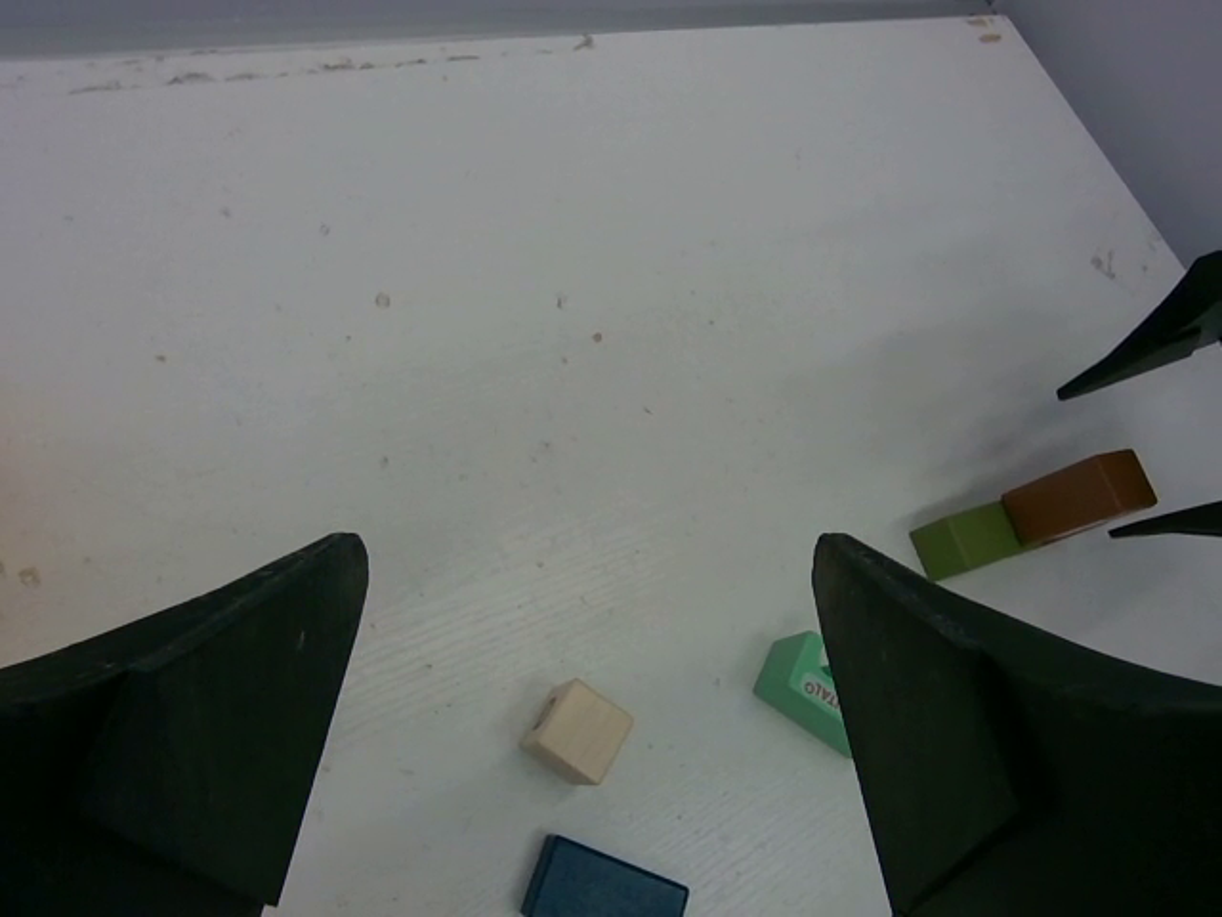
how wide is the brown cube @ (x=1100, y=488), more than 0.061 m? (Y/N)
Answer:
N.
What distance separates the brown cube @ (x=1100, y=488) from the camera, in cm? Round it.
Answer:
Approx. 35 cm.
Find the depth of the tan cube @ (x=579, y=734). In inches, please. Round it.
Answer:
Approx. 11 in.
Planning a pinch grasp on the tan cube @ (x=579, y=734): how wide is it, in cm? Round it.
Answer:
Approx. 3 cm.
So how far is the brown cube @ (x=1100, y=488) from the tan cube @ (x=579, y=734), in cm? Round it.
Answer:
Approx. 27 cm.
